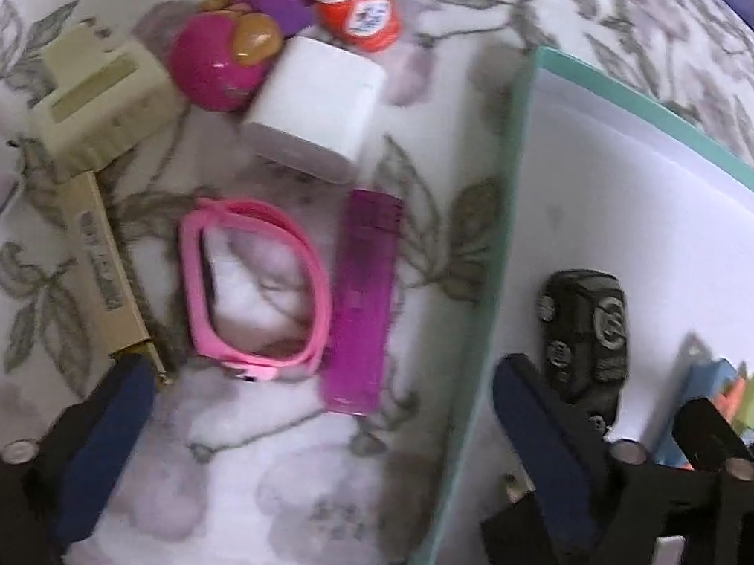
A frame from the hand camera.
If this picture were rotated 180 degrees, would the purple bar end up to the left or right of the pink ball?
left
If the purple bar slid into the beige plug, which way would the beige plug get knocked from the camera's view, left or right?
left
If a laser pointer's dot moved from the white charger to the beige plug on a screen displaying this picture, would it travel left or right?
left
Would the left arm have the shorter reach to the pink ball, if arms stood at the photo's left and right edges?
yes
